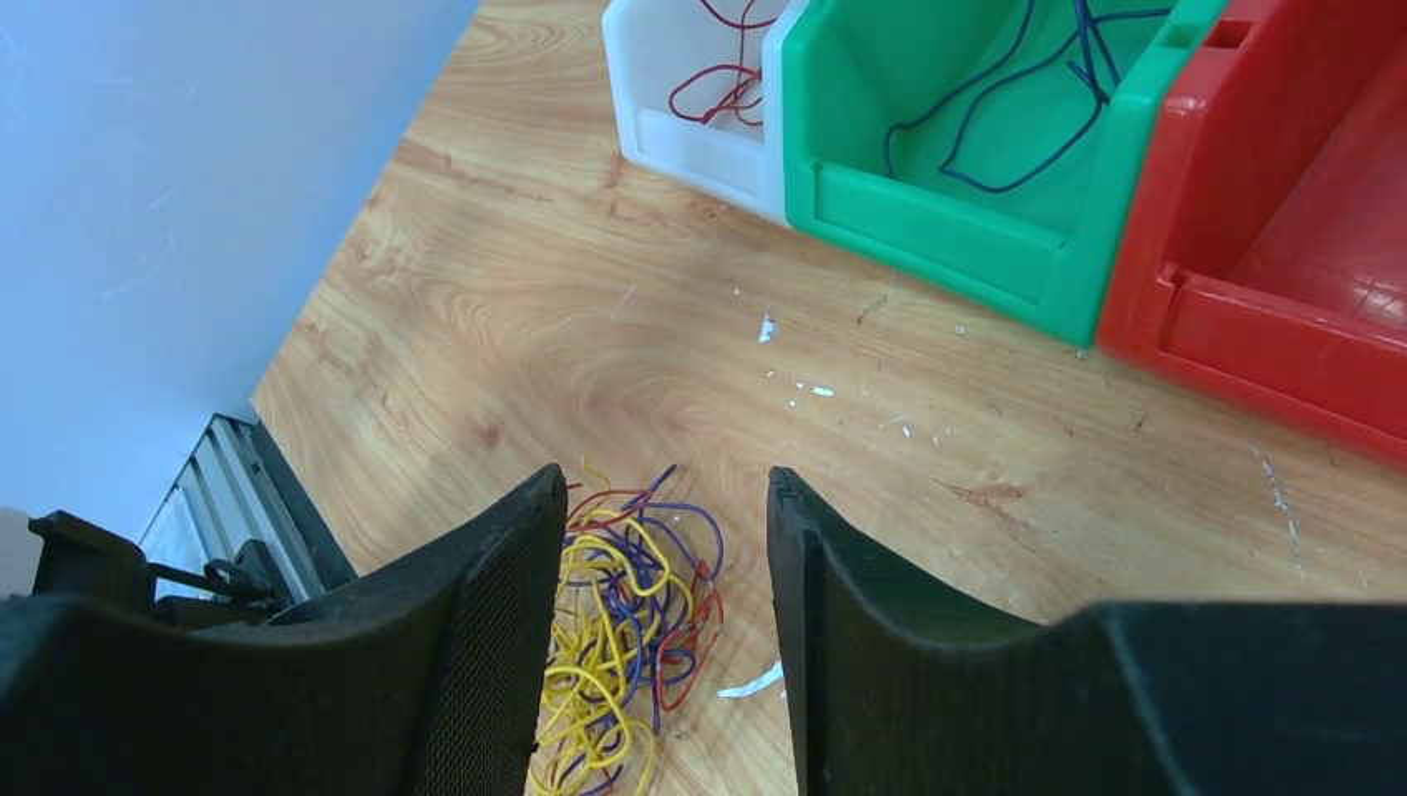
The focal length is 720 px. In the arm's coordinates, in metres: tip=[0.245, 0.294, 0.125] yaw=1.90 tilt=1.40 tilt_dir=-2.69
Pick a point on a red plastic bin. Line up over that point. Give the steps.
Red plastic bin: pixel (1261, 315)
Spot straight below the gripper: (881, 590)
Gap right in the image ≈ 0.114 m
Gap up in the image ≈ 0.036 m
Image right, in the arm's axes = (cos(yaw), sin(yaw)) = (cos(1.90), sin(1.90)) = (-0.323, 0.946)
Image up, in the arm's axes = (-sin(yaw), cos(yaw)) = (-0.946, -0.323)
Move = gap right * image right + gap up * image up = 0.114 * (-0.323, 0.946) + 0.036 * (-0.946, -0.323) = (-0.071, 0.096) m
Goal = tip + move = (0.245, 0.294) + (-0.071, 0.096) = (0.174, 0.390) m
Distance to move = sqrt((-0.071)^2 + 0.096^2) = 0.119 m
Lined up to begin with (within 0.02 m)? 0.119 >= 0.02, so no
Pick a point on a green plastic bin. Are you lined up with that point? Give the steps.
Green plastic bin: pixel (946, 216)
Spot straight below the gripper: (881, 590)
Gap right in the image ≈ 0.054 m
Gap up in the image ≈ 0.095 m
Image right, in the arm's axes = (cos(yaw), sin(yaw)) = (cos(1.90), sin(1.90)) = (-0.323, 0.946)
Image up, in the arm's axes = (-sin(yaw), cos(yaw)) = (-0.946, -0.323)
Move = gap right * image right + gap up * image up = 0.054 * (-0.323, 0.946) + 0.095 * (-0.946, -0.323) = (-0.107, 0.020) m
Goal = tip + move = (0.245, 0.294) + (-0.107, 0.020) = (0.138, 0.314) m
Distance to move = sqrt((-0.107)^2 + 0.020^2) = 0.109 m
Lined up (within 0.02 m)? 0.109 >= 0.02, so no
